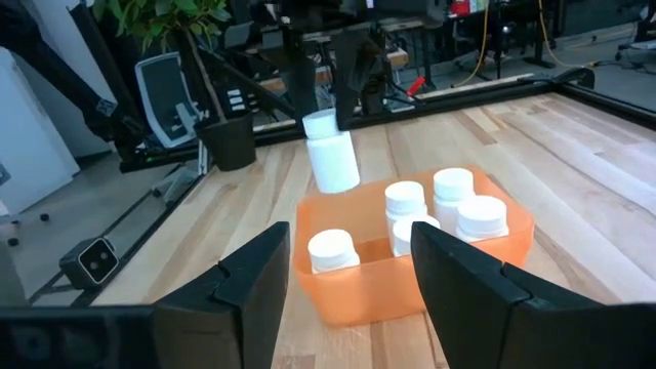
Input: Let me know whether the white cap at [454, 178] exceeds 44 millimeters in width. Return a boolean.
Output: false
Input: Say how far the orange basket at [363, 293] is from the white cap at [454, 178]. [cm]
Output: 12.1
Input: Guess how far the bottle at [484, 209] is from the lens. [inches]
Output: 10.2
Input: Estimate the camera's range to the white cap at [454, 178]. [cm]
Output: 28.0
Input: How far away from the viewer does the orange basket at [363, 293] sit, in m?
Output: 0.253
